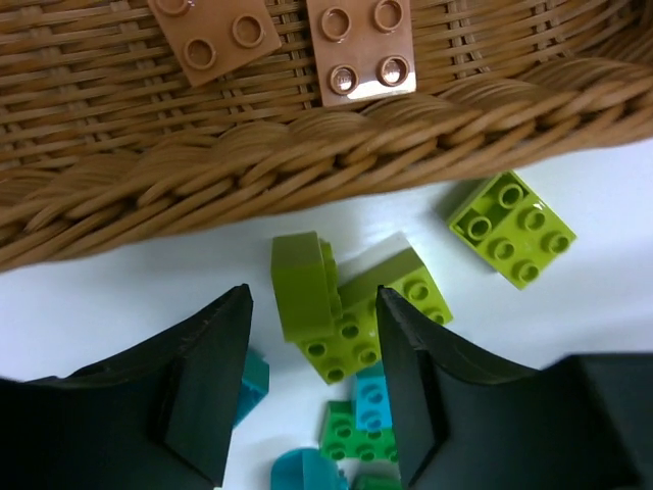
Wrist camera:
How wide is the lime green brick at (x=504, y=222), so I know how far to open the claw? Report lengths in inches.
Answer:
I'd say 1.2 inches.
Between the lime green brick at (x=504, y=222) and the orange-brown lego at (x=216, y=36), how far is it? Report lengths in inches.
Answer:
About 4.7 inches apart.
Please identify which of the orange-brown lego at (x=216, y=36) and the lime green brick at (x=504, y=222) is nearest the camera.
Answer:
The orange-brown lego is nearer the lens.
